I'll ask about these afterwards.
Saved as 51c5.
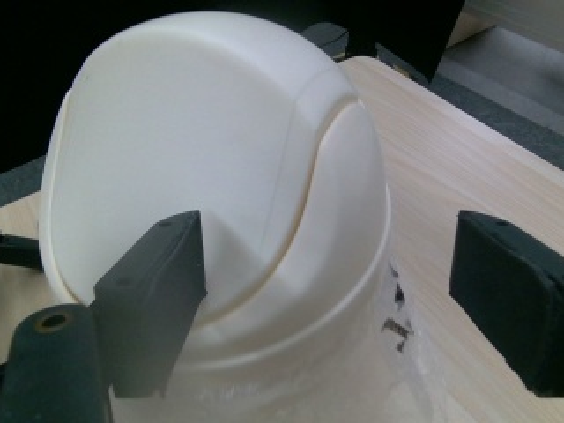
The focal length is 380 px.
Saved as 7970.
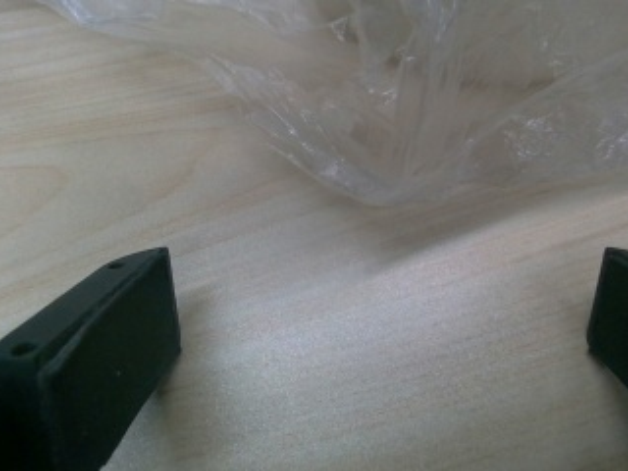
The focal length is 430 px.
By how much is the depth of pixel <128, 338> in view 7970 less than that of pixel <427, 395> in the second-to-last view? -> 15.9 cm
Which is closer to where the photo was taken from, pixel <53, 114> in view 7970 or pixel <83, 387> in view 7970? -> Pixel <83, 387> in view 7970
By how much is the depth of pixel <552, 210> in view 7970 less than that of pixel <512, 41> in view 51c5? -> 174.7 cm
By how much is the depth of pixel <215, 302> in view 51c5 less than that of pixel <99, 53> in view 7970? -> 6.4 cm
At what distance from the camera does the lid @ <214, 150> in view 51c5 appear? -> Roughly 12.8 cm
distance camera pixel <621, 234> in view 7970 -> Roughly 13.1 cm
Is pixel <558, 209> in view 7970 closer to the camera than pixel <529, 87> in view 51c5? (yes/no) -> Yes
